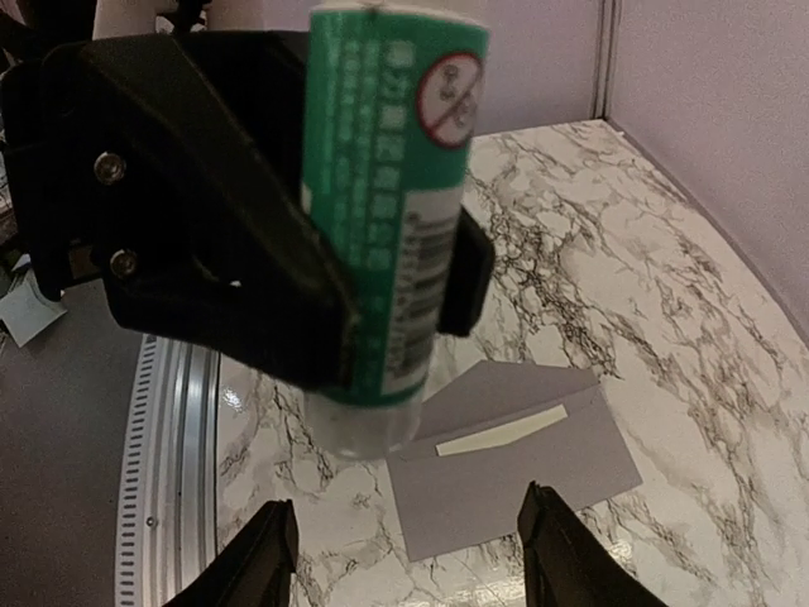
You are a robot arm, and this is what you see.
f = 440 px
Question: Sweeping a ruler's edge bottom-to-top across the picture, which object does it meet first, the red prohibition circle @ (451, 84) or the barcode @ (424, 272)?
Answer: the barcode

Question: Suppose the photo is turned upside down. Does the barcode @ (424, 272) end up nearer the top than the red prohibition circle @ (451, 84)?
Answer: yes

